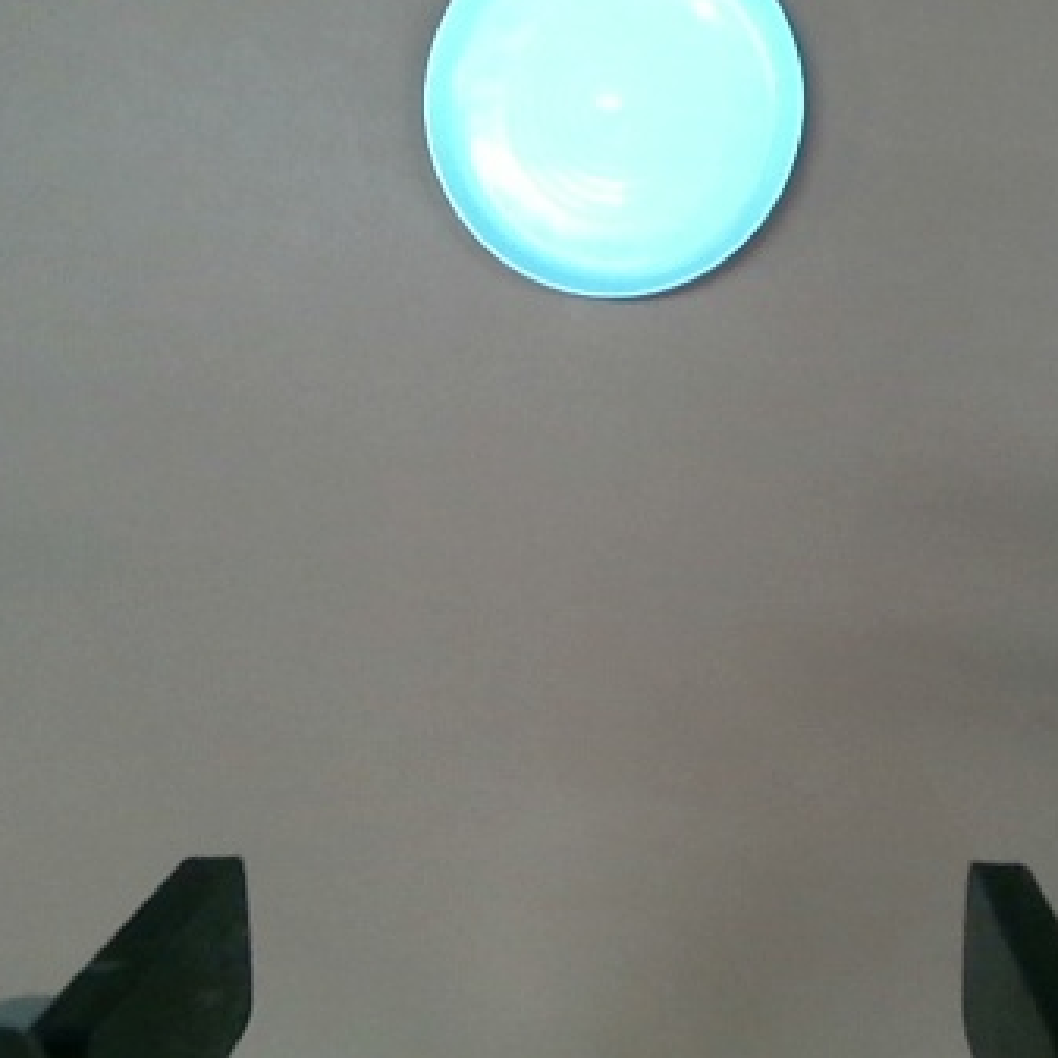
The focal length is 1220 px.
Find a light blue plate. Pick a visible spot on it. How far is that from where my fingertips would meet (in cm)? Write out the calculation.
Where the fingertips would meet: pixel (605, 931), depth ≈ 16.4 cm
Light blue plate: pixel (613, 105), depth ≈ 59.8 cm
Ahead = object depth - fingertip depth = 59.8 - 16.4 = 43.4 cm
Right of the fingertips ≈ -2.3 cm
Down from the fingertips ≈ -24.3 cm
Total distance = √(ahead² + right² + down²) = √(43.4² + (-2.3)² + (-24.3)²) = 49.8 cm
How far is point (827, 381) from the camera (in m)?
0.620
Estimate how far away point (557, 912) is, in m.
0.667
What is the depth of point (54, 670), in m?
0.664
